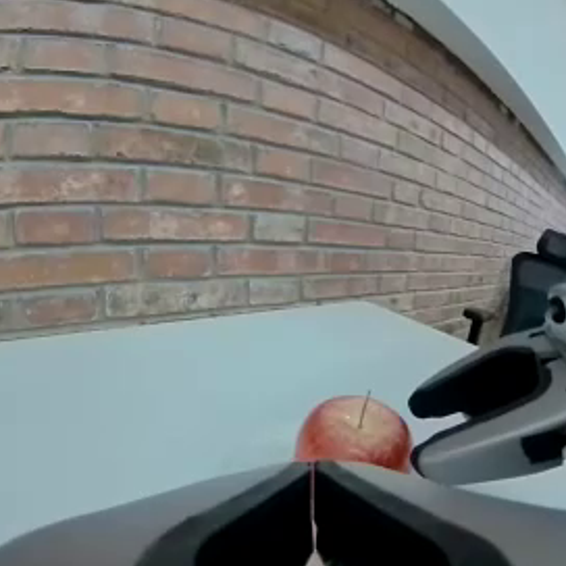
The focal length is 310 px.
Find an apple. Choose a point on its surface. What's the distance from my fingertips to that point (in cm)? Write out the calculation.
Where the fingertips would meet: pixel (336, 464), depth ~ 11.0 cm
Apple: pixel (350, 425), depth ~ 18.7 cm
Ahead = object depth - fingertip depth = 18.7 - 11.0 = 7.7 cm
Right of the fingertips ~ 1.4 cm
Down from the fingertips ~ 1.2 cm
Distance = sqrt(ahead**2 + right**2 + down**2) = sqrt(7.7**2 + 1.4**2 + 1.2**2) = 7.9 cm
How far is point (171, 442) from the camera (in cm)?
25.1
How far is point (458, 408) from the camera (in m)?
0.210
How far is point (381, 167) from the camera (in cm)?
67.6
